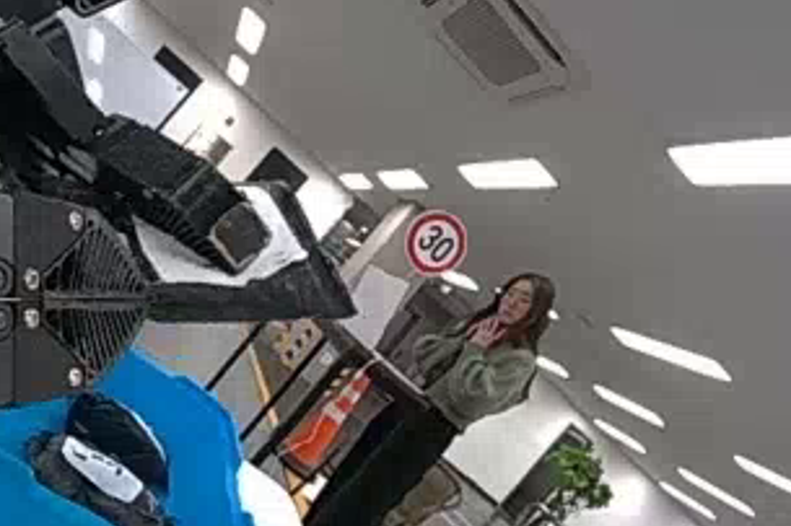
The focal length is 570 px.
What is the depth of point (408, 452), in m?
1.945
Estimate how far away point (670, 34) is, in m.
2.310
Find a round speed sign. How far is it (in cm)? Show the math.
Position in the image: (434, 234)
Edge pixels: (435, 211), (435, 273)
Apparent span = 273 - 211 = 62 px
Physical span: about 41.1 cm
Depth = focal length * physical span / apparent span = 570 * 41.1 / 62 = 377.9 cm
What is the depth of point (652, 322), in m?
4.404
